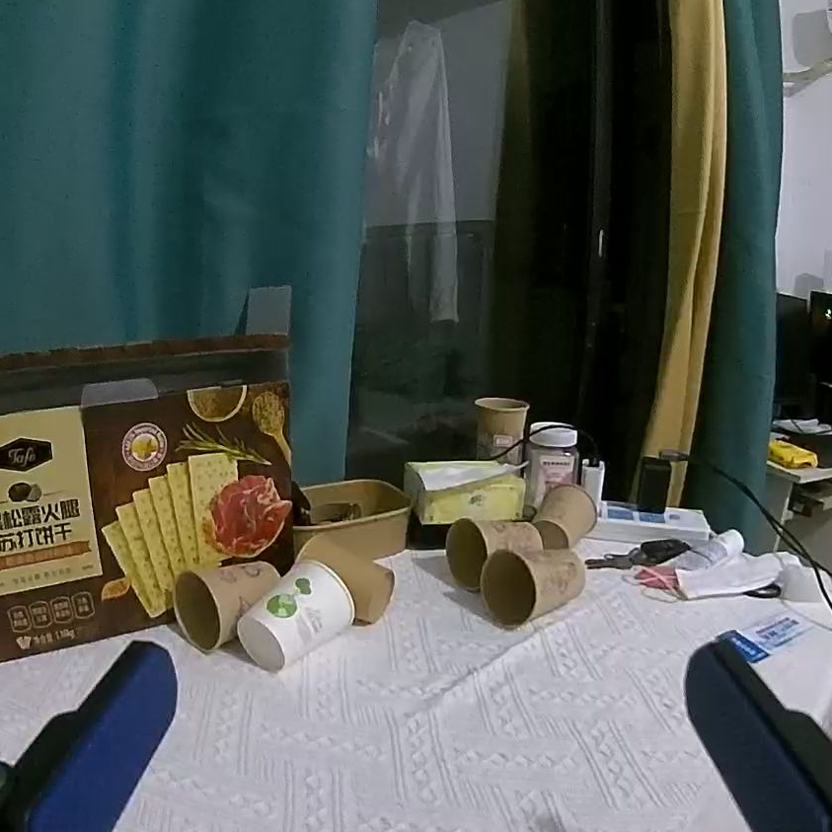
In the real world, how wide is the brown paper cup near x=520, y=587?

6.1cm

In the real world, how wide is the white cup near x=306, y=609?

6.1cm

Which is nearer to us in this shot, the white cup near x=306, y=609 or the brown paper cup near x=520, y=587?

the white cup

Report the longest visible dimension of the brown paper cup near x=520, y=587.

10.1cm

